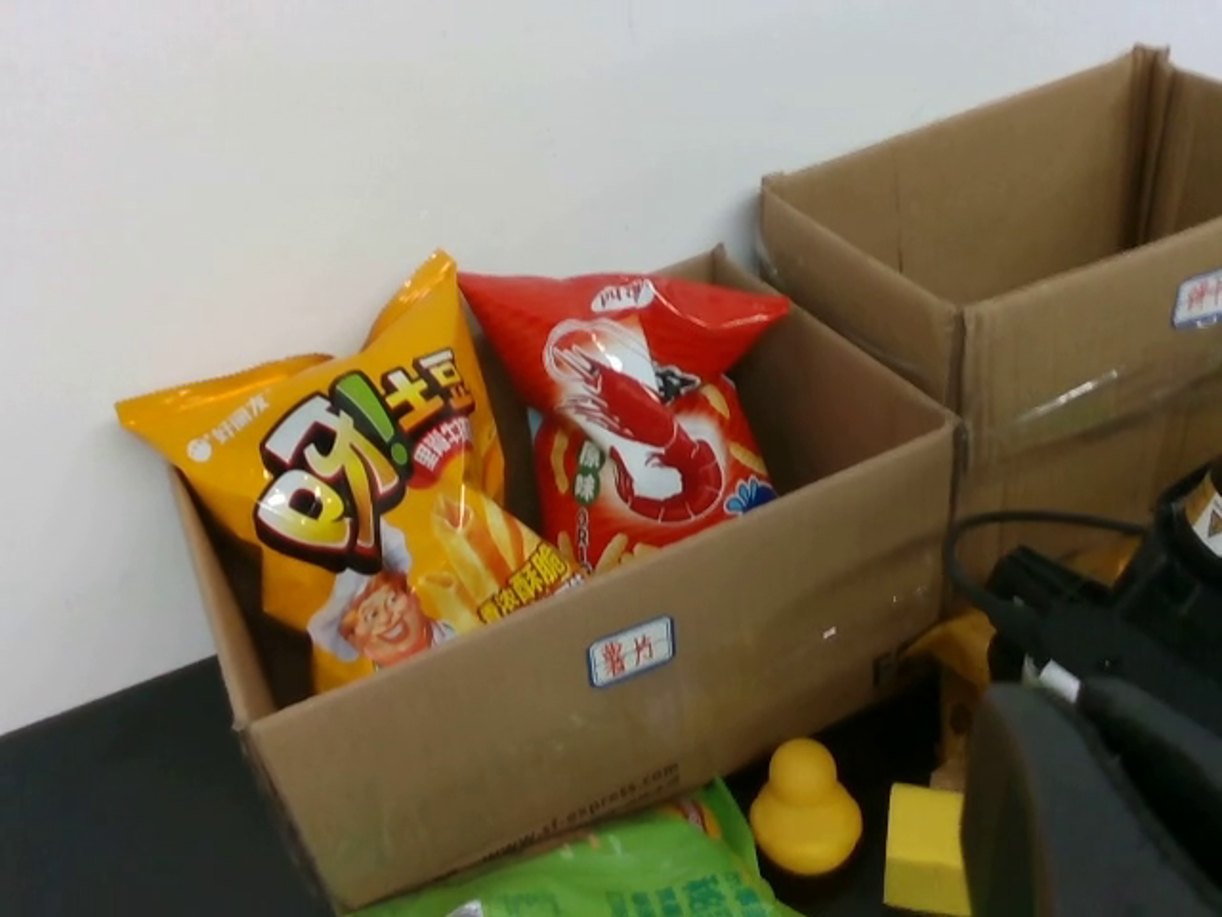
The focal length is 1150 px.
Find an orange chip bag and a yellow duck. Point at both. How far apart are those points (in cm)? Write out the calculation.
Orange chip bag: pixel (358, 467), depth ≈ 51.6 cm
Yellow duck: pixel (804, 816), depth ≈ 50.2 cm
Difference in the image plane ≈ 24.9 cm
Depth difference = 51.6 - 50.2 = 1.4 cm
Distance = √(difference in the image plane² + depth difference²) = √(24.9² + 1.4²) = 24.9 cm
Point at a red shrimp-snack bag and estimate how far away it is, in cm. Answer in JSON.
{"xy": [646, 453], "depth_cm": 55.6}
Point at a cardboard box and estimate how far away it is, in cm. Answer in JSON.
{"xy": [1020, 253], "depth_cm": 74.5}
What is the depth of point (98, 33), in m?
0.477
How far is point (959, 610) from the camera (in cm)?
57.1
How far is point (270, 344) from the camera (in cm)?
57.6
